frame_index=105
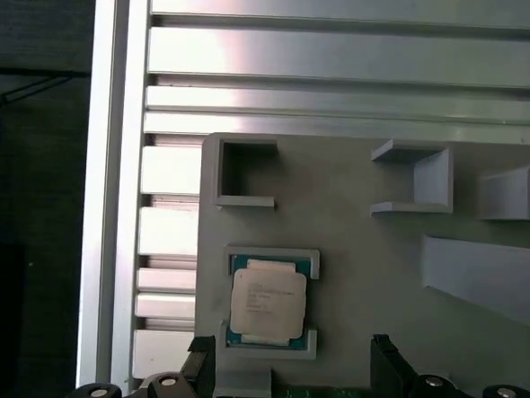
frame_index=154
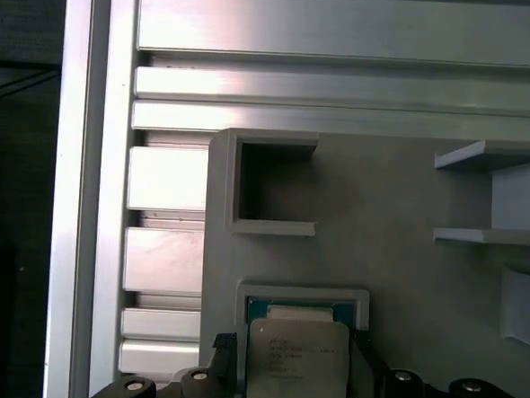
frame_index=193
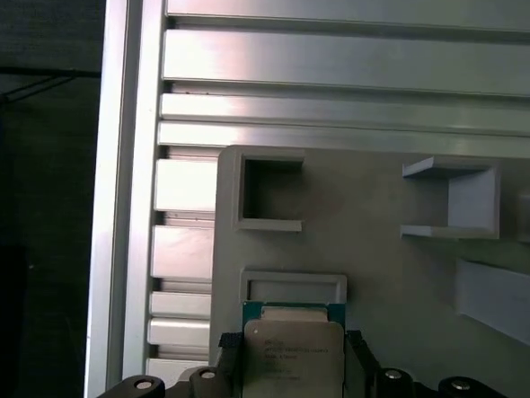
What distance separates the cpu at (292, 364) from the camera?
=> approx. 14.7 centimetres
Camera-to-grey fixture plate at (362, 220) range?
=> approx. 20.5 centimetres
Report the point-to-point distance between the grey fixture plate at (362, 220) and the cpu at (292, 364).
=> approx. 9.3 centimetres
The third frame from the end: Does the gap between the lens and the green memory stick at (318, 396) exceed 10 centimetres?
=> yep
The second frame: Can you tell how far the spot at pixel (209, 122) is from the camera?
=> approx. 17.8 centimetres
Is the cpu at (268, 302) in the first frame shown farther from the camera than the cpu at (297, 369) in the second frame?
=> yep
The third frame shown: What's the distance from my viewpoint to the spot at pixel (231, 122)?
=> approx. 21.9 centimetres
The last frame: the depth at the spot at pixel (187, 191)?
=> approx. 21.6 centimetres
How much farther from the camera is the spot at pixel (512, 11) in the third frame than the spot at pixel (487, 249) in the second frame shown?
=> 5.3 centimetres
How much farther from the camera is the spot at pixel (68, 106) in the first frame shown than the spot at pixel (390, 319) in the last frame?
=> 91.5 centimetres
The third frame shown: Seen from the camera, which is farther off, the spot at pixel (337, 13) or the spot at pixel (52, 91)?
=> the spot at pixel (52, 91)
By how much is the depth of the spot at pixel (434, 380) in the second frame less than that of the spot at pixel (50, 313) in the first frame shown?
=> 90.5 centimetres
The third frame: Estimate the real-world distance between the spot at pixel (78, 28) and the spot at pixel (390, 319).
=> approx. 127.0 centimetres
